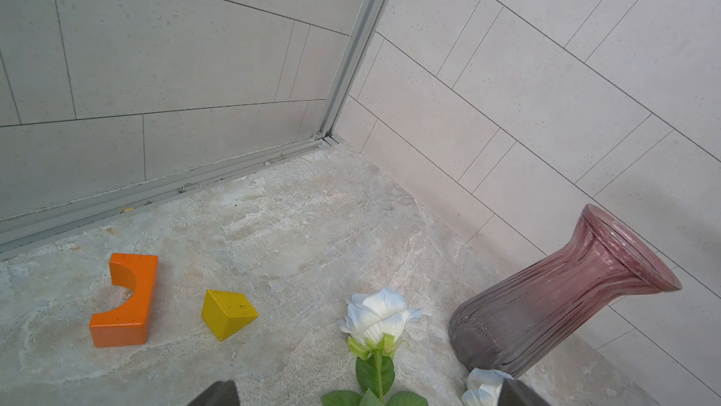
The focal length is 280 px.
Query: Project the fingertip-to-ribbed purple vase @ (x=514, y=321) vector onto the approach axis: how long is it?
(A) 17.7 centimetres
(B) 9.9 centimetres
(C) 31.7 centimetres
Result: A
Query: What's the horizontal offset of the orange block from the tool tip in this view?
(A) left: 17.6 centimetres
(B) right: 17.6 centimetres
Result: A
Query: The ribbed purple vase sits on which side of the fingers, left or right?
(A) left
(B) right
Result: B
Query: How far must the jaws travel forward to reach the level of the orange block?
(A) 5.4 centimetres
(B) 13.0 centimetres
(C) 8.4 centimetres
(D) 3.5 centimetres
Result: C
